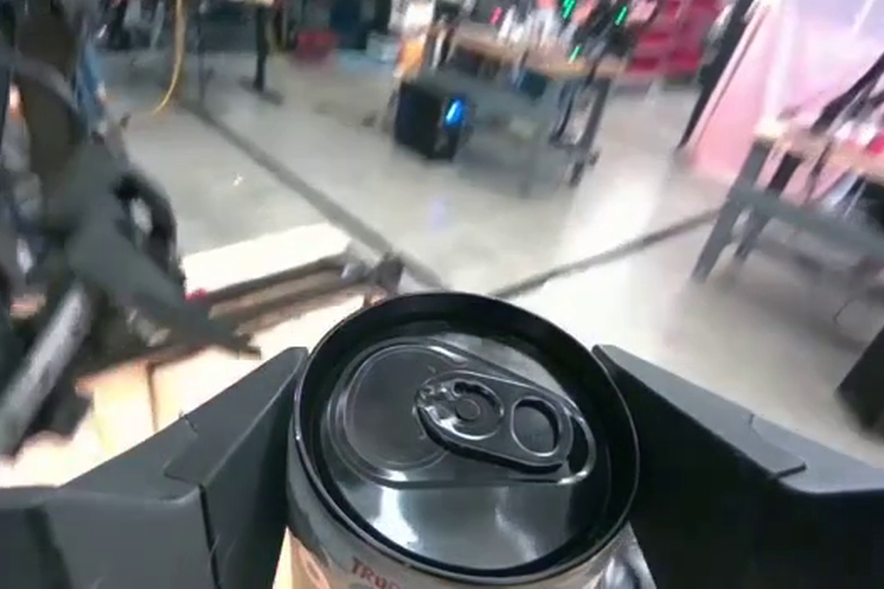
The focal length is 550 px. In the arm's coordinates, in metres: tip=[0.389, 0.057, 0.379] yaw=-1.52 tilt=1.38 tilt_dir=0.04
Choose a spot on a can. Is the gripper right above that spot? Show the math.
Can: pixel (455, 438)
Going straight down, the gripper lands at: (464, 374)
Offset right in the image ~ -0.005 m
Offset up in the image ~ -0.026 m
Image right, in the arm's axes = (cos(yaw), sin(yaw)) = (cos(-1.52), sin(-1.52)) = (0.051, -0.999)
Image up, in the arm's axes = (-sin(yaw), cos(yaw)) = (0.999, 0.051)
Move = offset right * image right + offset up * image up = -0.005 * (0.051, -0.999) + (-0.026) * (0.999, 0.051) = (-0.026, 0.004) m
Target = tip + move = (0.389, 0.057) + (-0.026, 0.004) = (0.363, 0.061) m
Distance to move = sqrt((-0.026)**2 + 0.004**2) = 0.026 m
Lined up (within 0.02 m)? 0.026 >= 0.02, so no
